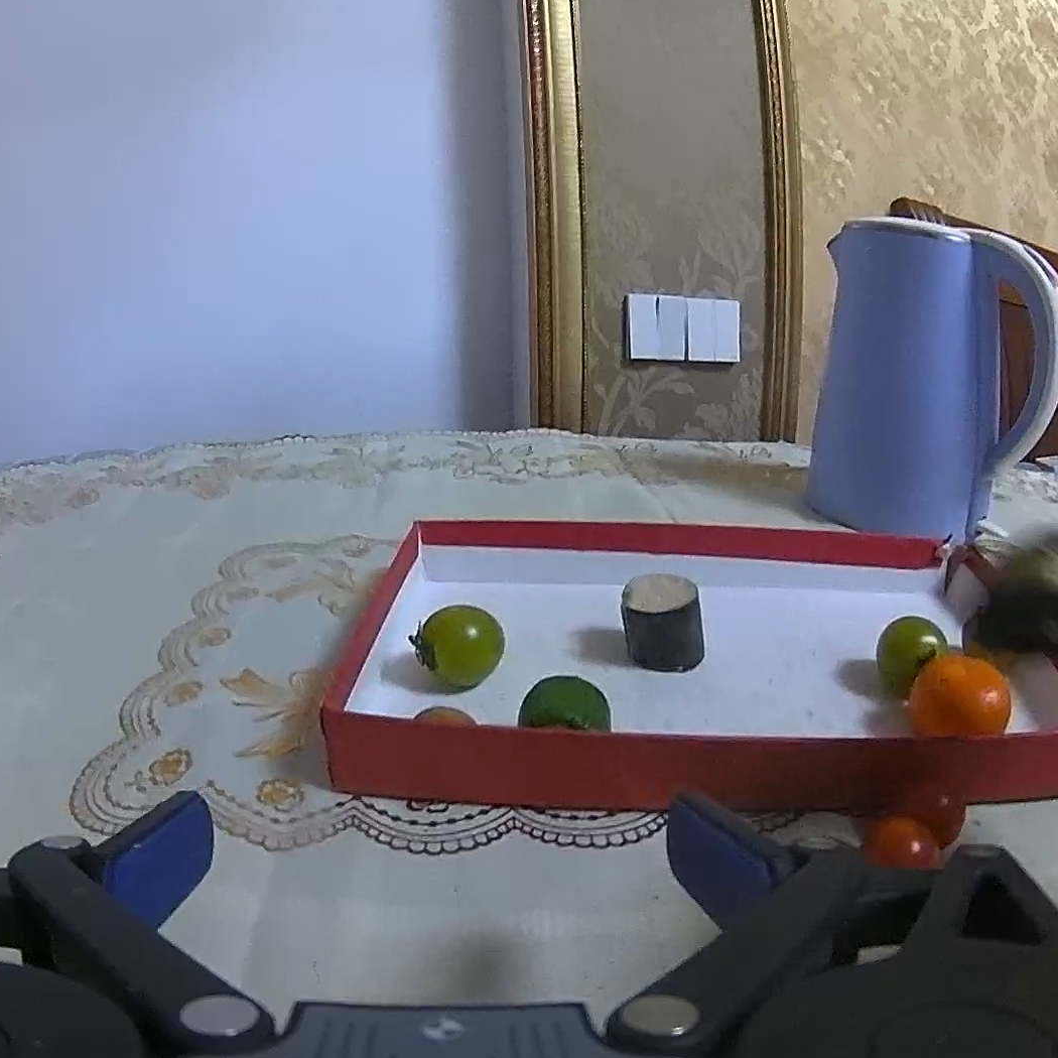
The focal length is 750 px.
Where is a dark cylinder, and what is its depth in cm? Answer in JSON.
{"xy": [660, 606], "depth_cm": 29.7}
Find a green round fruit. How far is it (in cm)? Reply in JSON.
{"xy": [912, 642], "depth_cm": 27.3}
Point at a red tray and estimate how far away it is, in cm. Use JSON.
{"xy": [800, 669], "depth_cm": 30.6}
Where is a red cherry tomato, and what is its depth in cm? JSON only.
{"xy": [895, 842], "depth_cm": 18.2}
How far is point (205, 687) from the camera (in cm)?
31.0
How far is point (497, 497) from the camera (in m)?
0.541
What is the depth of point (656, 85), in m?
0.782
